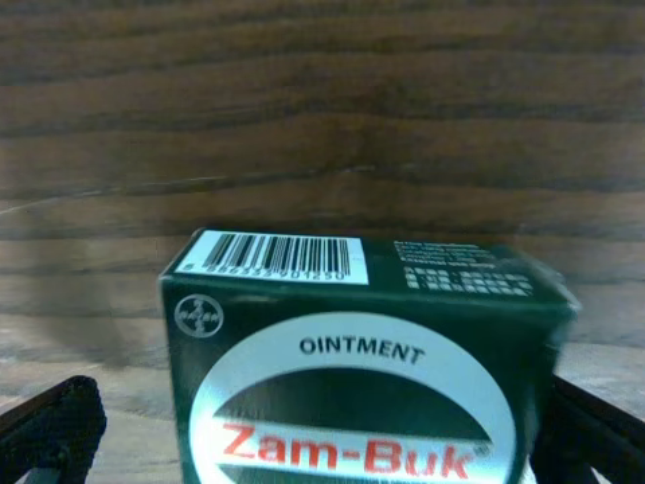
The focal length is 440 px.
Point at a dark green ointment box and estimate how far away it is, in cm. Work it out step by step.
Position in the image: (366, 348)
Edges: (171, 357), (557, 355)
Span in pixels = √((557 − 171)² + (357 − 355)²) = 386 px
Actual span ≈ 5.8 cm
Distance from the camera = focal length × actual span / span in pixels = 440 × 5.8 / 386 = 6.6 cm
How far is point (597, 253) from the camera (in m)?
0.085
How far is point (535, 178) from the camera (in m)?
0.081
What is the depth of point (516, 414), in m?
0.067
